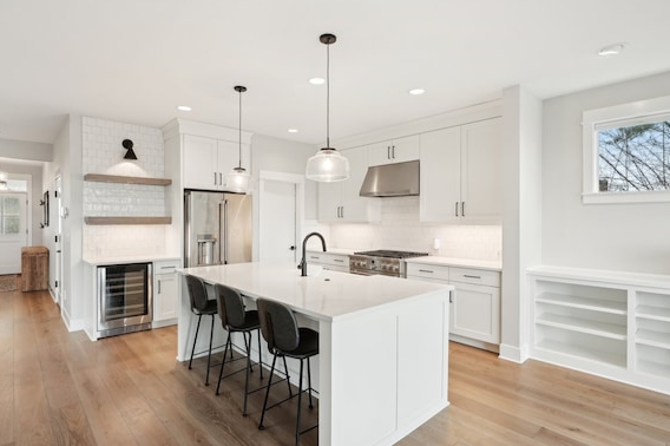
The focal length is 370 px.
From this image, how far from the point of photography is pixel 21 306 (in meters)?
5.81

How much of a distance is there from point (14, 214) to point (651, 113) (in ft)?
38.9

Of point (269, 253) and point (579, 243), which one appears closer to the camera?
point (579, 243)

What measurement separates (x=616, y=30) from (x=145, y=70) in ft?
11.6

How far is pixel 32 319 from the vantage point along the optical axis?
5.05 meters

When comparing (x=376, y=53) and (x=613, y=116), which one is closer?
(x=376, y=53)

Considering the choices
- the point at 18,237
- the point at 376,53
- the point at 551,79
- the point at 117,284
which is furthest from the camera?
the point at 18,237

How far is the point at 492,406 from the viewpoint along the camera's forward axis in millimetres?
2720

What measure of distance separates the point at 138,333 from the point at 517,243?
4.34 metres

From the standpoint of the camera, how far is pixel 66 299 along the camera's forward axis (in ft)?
16.2

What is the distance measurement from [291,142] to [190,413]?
14.0ft

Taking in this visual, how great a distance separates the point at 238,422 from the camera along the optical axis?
250 centimetres

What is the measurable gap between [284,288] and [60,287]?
4.78m

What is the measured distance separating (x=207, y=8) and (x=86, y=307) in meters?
3.97

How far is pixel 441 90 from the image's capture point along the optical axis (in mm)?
3650

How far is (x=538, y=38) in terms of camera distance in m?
2.62

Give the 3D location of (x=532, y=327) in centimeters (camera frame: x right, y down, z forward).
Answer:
(194, 103, 368)

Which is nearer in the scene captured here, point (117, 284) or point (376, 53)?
point (376, 53)

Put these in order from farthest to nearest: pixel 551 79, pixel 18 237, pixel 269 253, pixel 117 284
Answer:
pixel 18 237 → pixel 269 253 → pixel 117 284 → pixel 551 79

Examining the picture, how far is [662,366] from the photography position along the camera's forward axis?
3116 millimetres

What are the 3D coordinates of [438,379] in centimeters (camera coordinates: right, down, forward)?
(73, 111, 266)

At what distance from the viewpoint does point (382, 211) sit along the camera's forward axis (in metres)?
5.60

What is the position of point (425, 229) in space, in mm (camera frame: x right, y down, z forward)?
(1222, 89, 5078)
